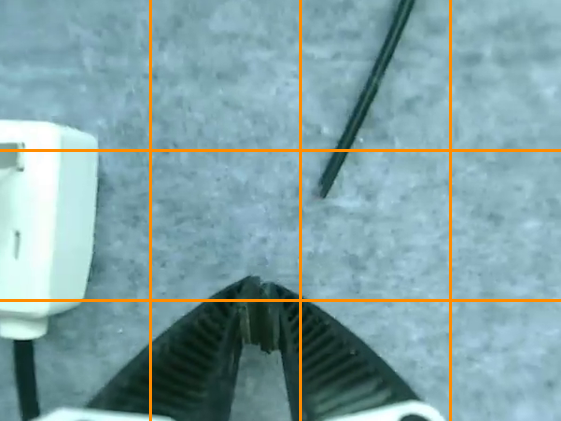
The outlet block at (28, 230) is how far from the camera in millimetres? 154
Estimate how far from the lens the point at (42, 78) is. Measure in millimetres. 179
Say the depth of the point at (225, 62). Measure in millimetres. 170
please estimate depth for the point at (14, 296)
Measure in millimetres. 156
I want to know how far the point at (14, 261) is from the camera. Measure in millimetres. 154
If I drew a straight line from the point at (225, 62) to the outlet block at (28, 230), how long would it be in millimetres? 97
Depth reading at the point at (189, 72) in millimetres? 172
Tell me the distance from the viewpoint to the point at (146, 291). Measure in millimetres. 178
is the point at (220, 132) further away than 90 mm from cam yes
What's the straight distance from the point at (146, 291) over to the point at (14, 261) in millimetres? 49
